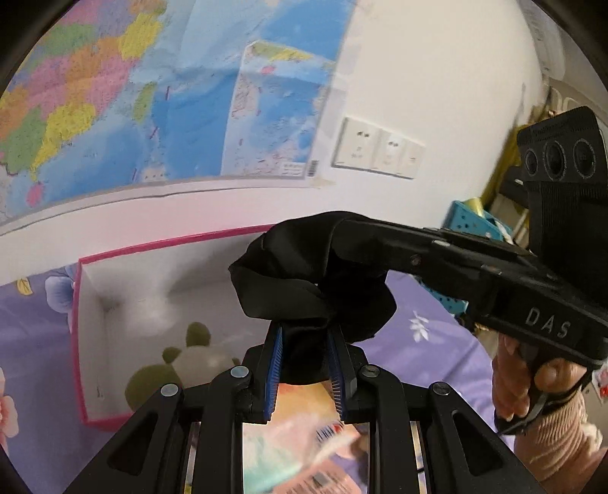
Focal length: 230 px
Question: How far is the surface at (211, 313) from where the picture was taken?
Answer: about 28.0 cm

Question: How far is the surface at (337, 418) from where the picture was taken?
Answer: about 17.3 cm

Question: How far is the surface at (140, 374) from where the picture was taken?
Answer: about 15.2 cm

Question: How far is the surface at (470, 191) from where the picture was taken?
Answer: about 68.7 cm

Question: How far is the surface at (110, 288) from where the picture was taken?
Answer: about 20.2 cm

